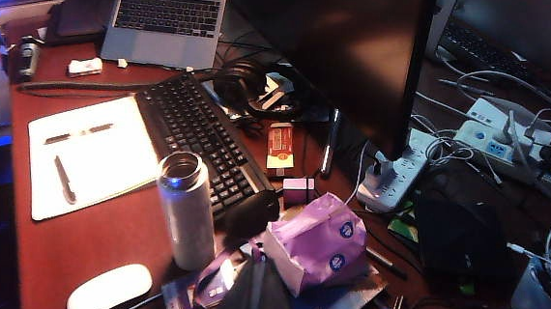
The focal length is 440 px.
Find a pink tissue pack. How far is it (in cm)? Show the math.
Position in the image: (318, 243)
Edges: (297, 214), (334, 282)
Span in pixels = sqrt((334 - 297)**2 + (282 - 214)**2) = 77 px
Physical span ~ 10.9 cm
Depth = focal length * physical span / span in pixels = 440 * 10.9 / 77 = 62.3 cm
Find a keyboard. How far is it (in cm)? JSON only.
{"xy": [204, 130], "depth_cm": 91.4}
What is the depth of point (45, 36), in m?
1.260
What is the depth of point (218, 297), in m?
0.646
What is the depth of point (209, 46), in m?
1.159
